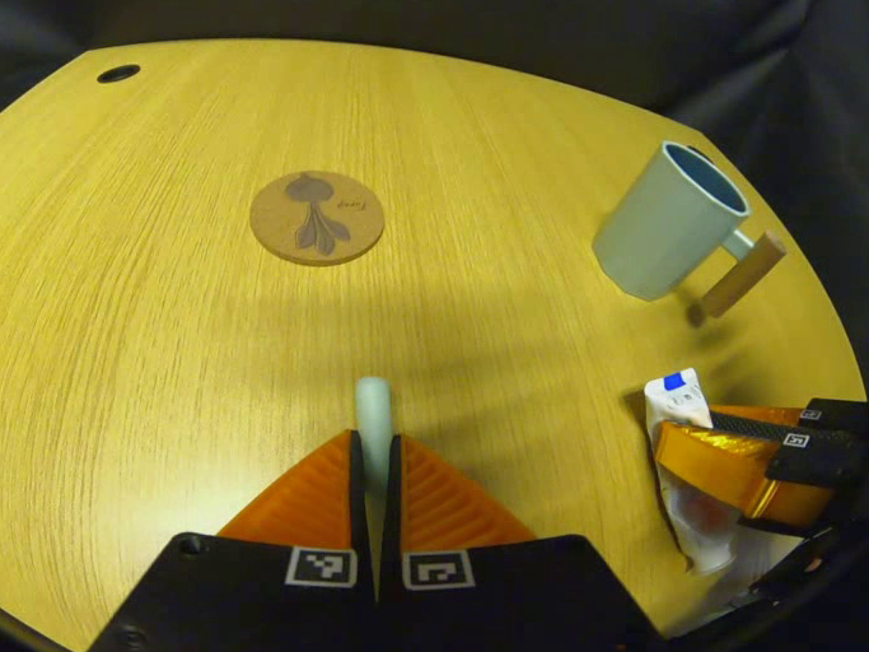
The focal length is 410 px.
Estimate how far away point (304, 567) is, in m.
0.062
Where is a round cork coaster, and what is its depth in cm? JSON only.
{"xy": [316, 210], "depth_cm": 23.8}
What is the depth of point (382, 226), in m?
0.237
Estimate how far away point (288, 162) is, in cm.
27.1
